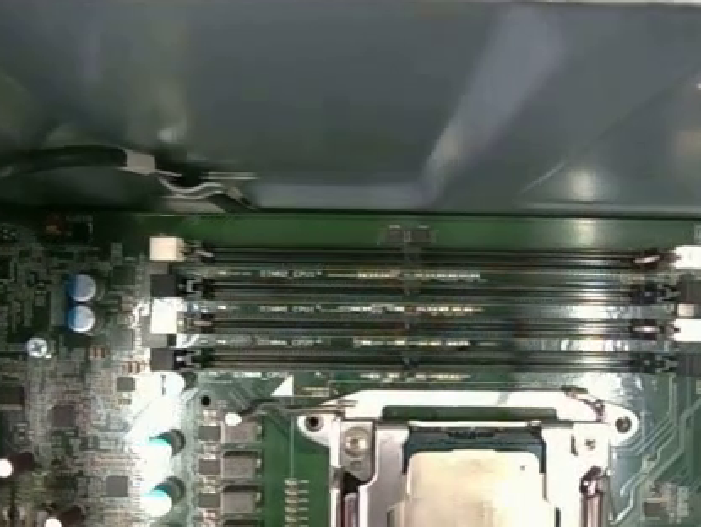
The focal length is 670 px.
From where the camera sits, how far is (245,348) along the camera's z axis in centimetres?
19.9

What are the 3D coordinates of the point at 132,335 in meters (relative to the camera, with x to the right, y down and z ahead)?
(-0.065, 0.022, 0.199)

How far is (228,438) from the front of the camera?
19.1 centimetres

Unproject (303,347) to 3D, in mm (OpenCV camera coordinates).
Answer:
(-14, 25, 200)

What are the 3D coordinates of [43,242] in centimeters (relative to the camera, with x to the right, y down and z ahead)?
(-9.2, -0.6, 20.1)

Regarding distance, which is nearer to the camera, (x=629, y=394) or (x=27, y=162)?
(x=27, y=162)

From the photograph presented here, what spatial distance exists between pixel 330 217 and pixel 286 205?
0.045 ft

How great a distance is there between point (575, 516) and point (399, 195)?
107mm

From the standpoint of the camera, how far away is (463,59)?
9.7 centimetres

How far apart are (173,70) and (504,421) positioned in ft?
0.455

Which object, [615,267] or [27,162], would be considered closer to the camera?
[27,162]

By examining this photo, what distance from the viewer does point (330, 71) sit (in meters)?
0.103

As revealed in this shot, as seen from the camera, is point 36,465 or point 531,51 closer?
point 531,51

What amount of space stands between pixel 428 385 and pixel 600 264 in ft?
0.209

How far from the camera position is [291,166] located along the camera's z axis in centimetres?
16.7

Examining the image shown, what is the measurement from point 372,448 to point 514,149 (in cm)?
9.8

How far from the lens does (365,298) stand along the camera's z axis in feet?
0.660

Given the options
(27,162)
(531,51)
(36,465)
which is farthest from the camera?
(36,465)

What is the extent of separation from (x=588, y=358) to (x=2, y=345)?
0.177m

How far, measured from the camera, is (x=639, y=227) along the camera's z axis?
0.206m

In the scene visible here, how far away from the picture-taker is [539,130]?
5.02 inches

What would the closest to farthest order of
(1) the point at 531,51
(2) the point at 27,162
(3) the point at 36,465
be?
(1) the point at 531,51 → (2) the point at 27,162 → (3) the point at 36,465

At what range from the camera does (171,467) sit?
19.6 cm
